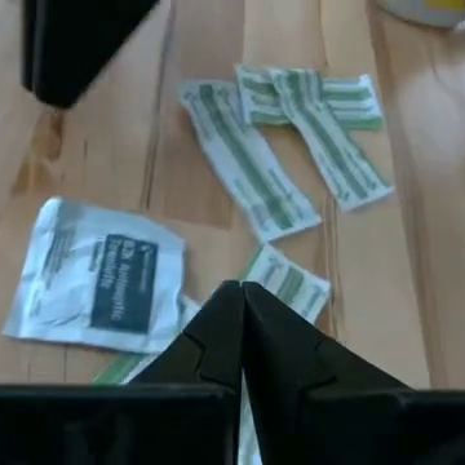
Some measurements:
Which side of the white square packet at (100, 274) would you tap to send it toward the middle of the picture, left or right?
left
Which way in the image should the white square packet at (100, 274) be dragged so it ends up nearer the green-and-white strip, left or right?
right
